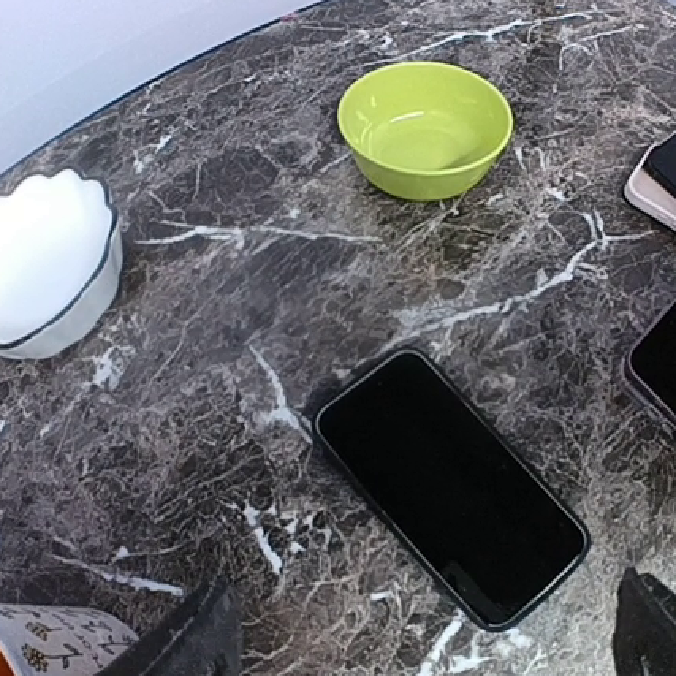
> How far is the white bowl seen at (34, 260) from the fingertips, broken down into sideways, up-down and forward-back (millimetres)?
left by 275, up by 0, forward by 245
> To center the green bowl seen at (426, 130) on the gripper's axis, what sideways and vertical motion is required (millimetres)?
right by 3, up by 63
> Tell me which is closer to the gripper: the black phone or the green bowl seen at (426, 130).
black phone
